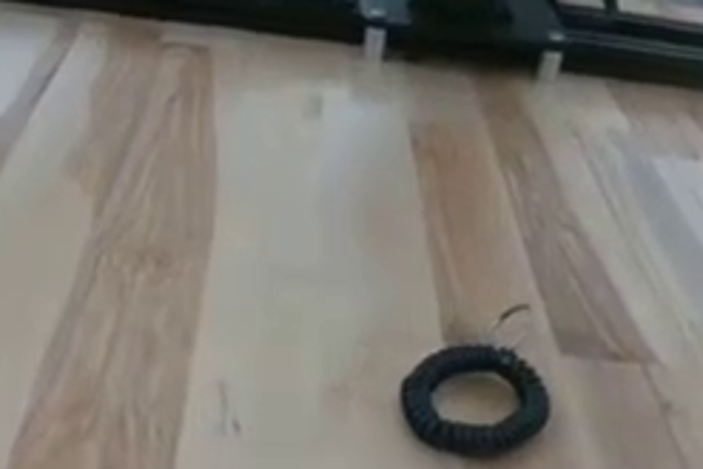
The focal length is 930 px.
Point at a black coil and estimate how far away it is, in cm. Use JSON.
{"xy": [459, 439], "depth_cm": 28.8}
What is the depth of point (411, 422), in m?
0.294
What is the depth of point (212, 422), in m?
0.284
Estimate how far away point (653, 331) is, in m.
0.363
